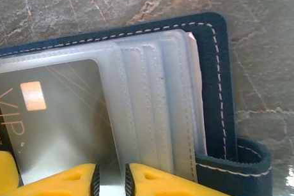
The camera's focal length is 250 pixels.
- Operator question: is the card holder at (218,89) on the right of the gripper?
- yes
